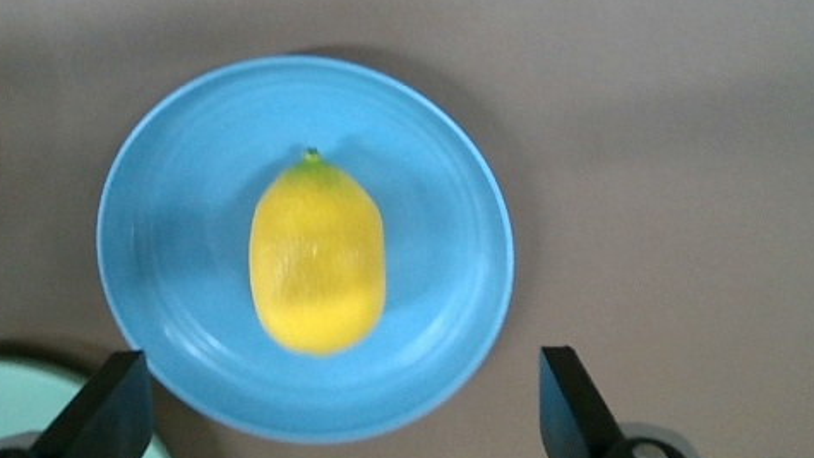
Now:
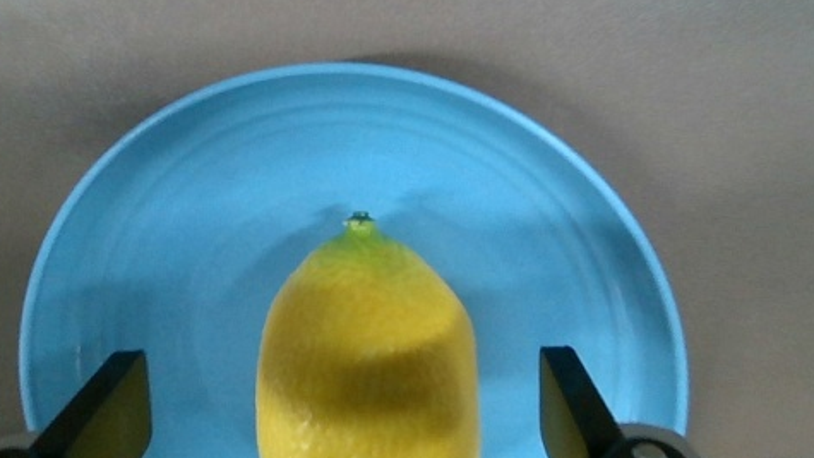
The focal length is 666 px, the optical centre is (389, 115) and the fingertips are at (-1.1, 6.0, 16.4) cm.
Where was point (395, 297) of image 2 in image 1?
[331, 199]
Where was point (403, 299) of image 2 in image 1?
[336, 200]
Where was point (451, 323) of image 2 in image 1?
[367, 215]
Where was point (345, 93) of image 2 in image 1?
[303, 74]
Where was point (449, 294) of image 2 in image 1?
[367, 198]
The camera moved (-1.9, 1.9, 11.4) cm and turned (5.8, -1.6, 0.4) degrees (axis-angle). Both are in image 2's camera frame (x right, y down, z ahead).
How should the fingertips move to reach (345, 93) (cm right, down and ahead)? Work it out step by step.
In image 1: (303, 74)
Lens distortion: small
With the camera's turn undone = (303, 74) rotated by (-5.8, 1.6, -0.4) degrees = (322, 142)
Shift in y = 142 − 93 = 49 px
Pixels from centre = 142 − 115 = 27 px
Depth = (focal length × move down − pixels from centre × move ahead) ÷ shift = (666 × 1.9 − 27 × 11.4) ÷ 49 = (1265.4 − 307.8) ÷ 49 = 957.6 ÷ 49 = 19.5 cm
Right of the camera = (x − centre x) × depth ÷ focal length = (345 − 389) × 19.5 ÷ 666 = -1.3 cm
Down from the camera = (y − centre y) × depth ÷ focal length = (93 − 115) × 19.5 ÷ 666 = -0.6 cm
Offset = (right, down, depth) − fingertips = (-1.3, -0.6, 19.5) − (-1.1, 6.0, 16.4) = (-0.2, -6.6, 3.1) cm
Between the fingers? no
